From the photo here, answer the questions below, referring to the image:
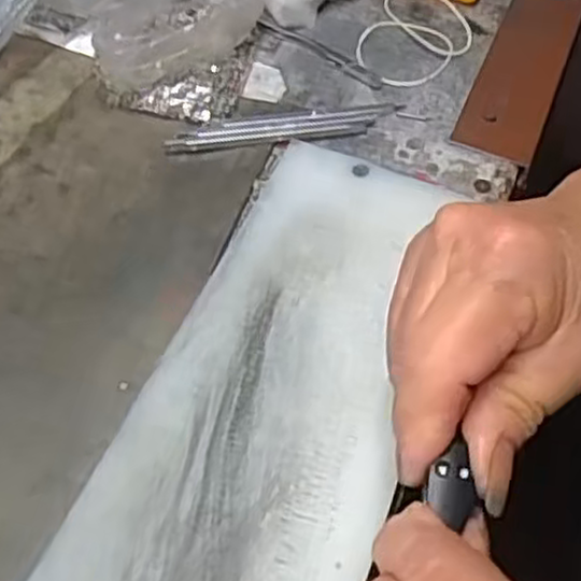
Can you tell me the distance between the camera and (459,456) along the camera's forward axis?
0.741 ft

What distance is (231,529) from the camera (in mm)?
272

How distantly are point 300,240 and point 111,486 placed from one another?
0.369 feet

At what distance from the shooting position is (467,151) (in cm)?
35.7

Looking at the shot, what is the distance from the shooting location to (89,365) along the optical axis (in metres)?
0.313

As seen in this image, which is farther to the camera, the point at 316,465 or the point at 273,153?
the point at 273,153

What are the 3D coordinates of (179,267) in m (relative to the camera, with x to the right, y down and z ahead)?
(-0.044, -0.011, 0.334)

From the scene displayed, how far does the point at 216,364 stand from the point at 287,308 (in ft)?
0.111

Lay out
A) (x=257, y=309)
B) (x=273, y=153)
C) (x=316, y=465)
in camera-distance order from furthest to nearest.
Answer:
(x=273, y=153) > (x=257, y=309) > (x=316, y=465)

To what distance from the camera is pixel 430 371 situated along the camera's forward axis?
0.211m

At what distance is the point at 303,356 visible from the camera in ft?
0.990

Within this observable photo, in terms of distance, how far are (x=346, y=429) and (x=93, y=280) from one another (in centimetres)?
11.9

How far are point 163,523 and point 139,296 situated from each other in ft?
0.295

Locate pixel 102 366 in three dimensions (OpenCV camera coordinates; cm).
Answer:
(-6.8, 2.6, 31.2)

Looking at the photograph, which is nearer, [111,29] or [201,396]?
[201,396]

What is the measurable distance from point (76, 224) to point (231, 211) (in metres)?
0.064

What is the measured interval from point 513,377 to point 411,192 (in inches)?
5.14

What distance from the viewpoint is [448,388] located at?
0.696ft

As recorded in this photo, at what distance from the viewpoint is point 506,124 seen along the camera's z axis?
36.3cm

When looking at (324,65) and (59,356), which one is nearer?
(59,356)

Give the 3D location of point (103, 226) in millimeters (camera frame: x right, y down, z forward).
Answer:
(-77, -28, 344)

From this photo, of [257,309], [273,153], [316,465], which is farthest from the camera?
[273,153]

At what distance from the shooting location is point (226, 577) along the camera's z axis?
0.265 meters
